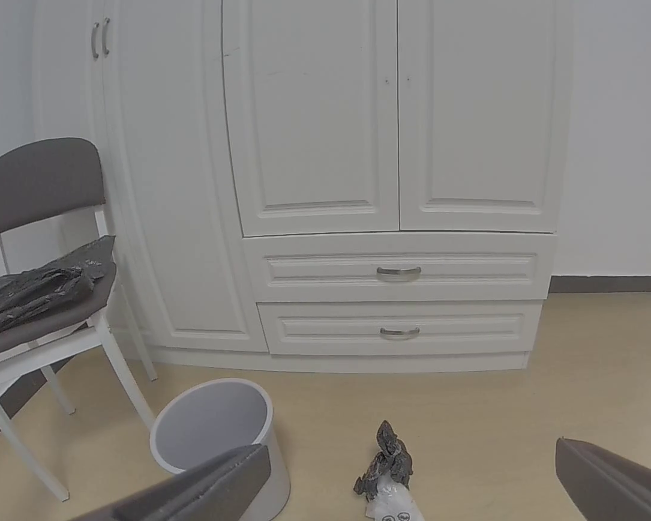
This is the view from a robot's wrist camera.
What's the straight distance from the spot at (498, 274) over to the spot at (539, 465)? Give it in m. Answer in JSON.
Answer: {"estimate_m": 0.475}
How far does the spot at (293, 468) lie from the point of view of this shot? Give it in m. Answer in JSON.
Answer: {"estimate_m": 0.634}
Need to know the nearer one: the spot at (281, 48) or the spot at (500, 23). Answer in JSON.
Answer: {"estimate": "spot at (500, 23)"}
